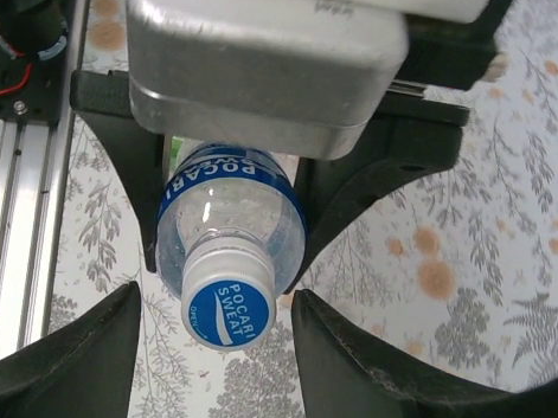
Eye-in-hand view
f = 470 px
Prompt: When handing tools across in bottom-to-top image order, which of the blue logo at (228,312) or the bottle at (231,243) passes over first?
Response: The blue logo.

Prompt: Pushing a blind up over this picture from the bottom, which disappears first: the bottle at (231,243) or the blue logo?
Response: The blue logo.

